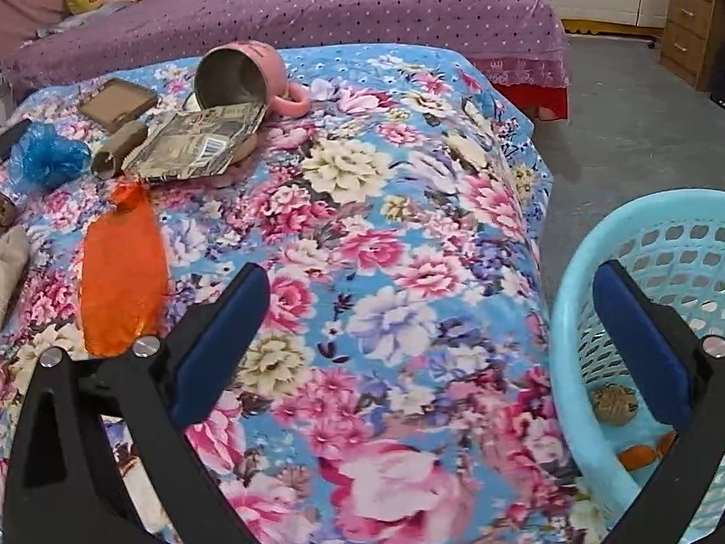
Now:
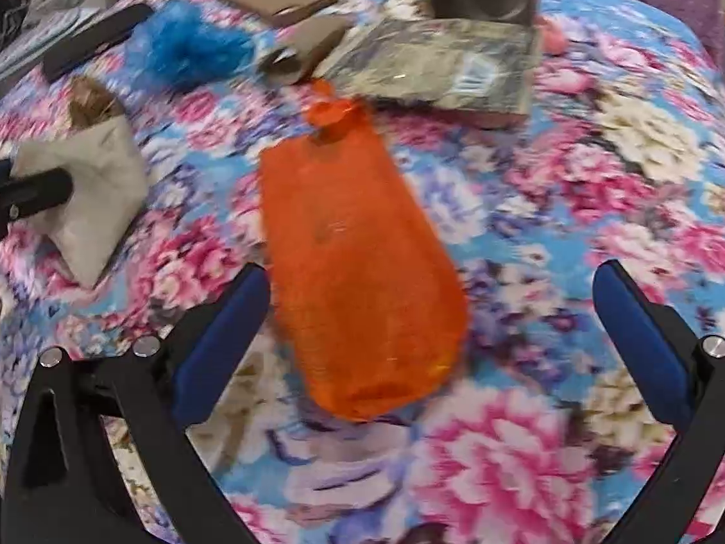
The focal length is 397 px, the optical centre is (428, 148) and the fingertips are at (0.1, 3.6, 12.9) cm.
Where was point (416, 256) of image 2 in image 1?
[150, 274]
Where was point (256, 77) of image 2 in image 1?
[93, 175]
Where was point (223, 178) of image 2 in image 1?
[68, 245]
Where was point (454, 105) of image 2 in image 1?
[186, 175]
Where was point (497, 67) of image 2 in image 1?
[227, 141]
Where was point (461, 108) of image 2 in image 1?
[191, 177]
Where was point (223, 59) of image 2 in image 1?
[69, 165]
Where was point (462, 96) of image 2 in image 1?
[192, 168]
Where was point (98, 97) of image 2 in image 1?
out of view
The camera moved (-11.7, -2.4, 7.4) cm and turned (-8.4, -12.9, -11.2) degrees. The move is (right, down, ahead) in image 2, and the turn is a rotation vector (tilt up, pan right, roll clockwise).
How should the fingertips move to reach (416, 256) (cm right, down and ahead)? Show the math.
In image 1: (150, 274)
Lens distortion: too large to triangulate
Estimated depth ≈ 13.8 cm
Right of the camera = (x - centre x) · depth / focal length = (416 - 428) · 13.8 / 397 = -0.4 cm
Down from the camera = (y - centre y) · depth / focal length = (256 - 148) · 13.8 / 397 = 3.8 cm
From the fingertips = (right, down, depth) - fingertips = (-0.4, 3.8, 13.8) - (0.1, 3.6, 12.9) = (-0.5, 0.2, 0.9) cm
Between the fingers? maybe
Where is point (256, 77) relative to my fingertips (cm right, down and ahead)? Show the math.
In image 1: (93, 175)
Lens distortion: too large to triangulate
Estimated depth ≈ 24.7 cm
Right of the camera ≈ -11.6 cm
Down from the camera ≈ -4.7 cm
From the fingertips = (right, down, depth) - fingertips = (-11.6, -4.7, 24.7) - (0.1, 3.6, 12.9) = (-11.7, -8.3, 11.8) cm
Between the fingers? no
